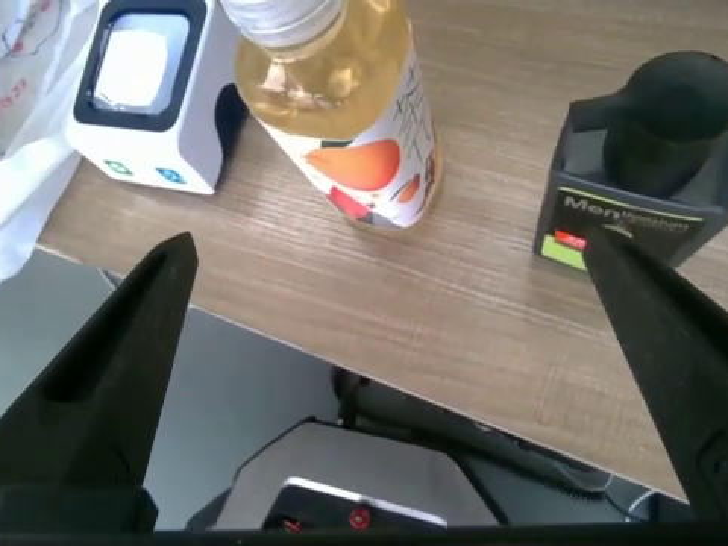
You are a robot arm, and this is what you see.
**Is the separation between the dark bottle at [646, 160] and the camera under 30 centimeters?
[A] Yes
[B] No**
A

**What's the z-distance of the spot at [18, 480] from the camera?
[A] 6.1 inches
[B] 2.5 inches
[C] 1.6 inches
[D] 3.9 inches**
B

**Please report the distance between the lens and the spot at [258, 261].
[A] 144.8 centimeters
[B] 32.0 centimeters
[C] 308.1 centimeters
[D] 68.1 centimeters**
B

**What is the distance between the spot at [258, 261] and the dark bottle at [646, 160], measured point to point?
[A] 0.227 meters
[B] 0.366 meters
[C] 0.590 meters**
A

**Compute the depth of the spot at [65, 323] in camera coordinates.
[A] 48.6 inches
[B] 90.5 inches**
A

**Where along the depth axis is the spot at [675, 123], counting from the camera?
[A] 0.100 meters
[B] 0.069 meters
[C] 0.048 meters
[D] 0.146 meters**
D

